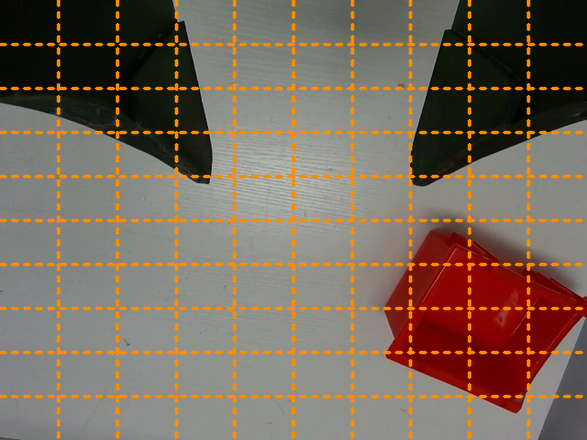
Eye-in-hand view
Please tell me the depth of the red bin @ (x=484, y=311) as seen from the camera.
Close to 39.1 cm.
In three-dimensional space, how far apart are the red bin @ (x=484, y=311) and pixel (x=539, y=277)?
About 6.9 cm apart.
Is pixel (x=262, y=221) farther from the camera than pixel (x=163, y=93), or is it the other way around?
Farther: pixel (x=262, y=221)
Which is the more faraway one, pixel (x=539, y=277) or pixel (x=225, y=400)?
Pixel (x=225, y=400) is more distant.
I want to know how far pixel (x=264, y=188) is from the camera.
Estimated at 36.3 cm.
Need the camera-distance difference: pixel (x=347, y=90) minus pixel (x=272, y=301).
That's about -6.1 cm.
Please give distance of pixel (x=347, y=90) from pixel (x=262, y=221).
About 15.2 cm apart.
